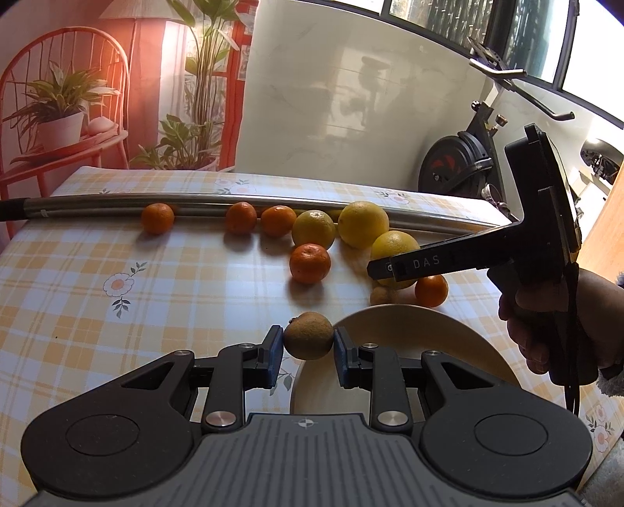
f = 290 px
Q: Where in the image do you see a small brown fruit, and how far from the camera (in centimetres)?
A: [308, 335], 14cm
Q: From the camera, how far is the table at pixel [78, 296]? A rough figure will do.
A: Roughly 21cm from the viewpoint.
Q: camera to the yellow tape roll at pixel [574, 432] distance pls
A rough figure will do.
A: I don't see any yellow tape roll in this image.
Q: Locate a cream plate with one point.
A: [437, 335]
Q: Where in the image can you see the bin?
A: I can't tell, because I don't see any bin.
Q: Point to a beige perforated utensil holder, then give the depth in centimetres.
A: I can't tell, because I don't see any beige perforated utensil holder.
